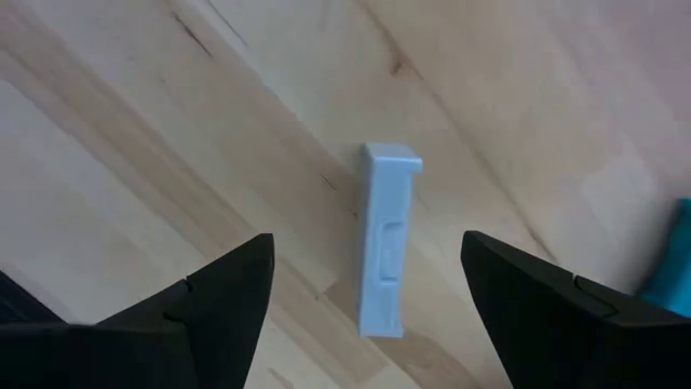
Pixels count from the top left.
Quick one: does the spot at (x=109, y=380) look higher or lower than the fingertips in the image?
lower
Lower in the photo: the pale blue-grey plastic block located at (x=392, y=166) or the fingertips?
the fingertips
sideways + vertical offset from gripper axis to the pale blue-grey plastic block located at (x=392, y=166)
0.2 inches right / 1.0 inches up
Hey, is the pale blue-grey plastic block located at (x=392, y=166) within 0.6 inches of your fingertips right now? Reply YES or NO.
NO
